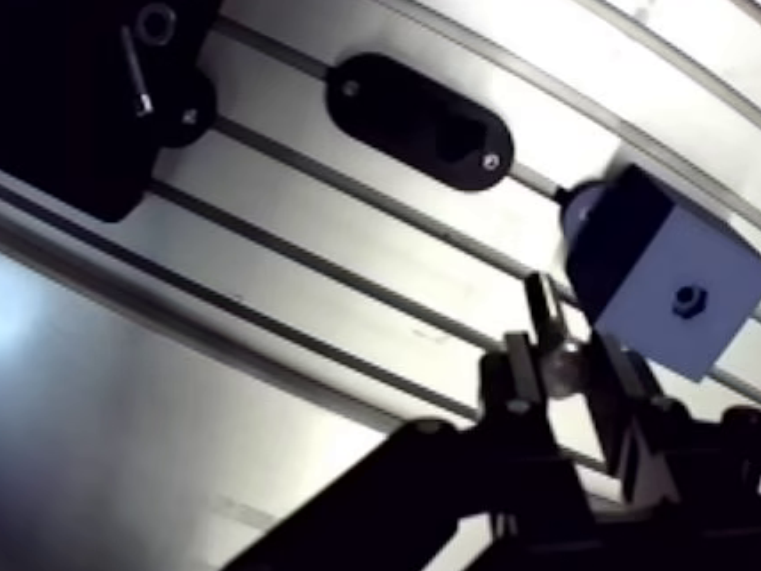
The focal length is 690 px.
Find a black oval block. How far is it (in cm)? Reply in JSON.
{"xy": [418, 120], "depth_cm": 33.7}
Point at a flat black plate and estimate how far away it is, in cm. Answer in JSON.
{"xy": [18, 84], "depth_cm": 31.6}
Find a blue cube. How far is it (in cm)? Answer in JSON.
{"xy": [676, 281], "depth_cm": 31.6}
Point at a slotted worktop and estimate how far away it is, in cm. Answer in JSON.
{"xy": [312, 289], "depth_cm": 39.0}
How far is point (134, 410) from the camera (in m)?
0.41
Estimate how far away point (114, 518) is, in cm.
45.3
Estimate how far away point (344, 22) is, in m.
0.33
